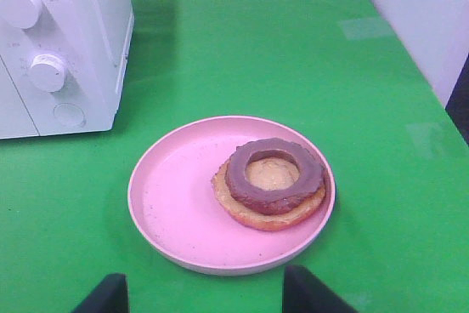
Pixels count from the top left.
Prompt: Which side of the photo is the round door button at column 47, row 71 on, right or left?
Response: left

Prompt: To photograph it on a seamless paper sweep, which of the pink plate at column 177, row 213 or the round door button at column 47, row 71 would need the longer sheet?
Response: the pink plate

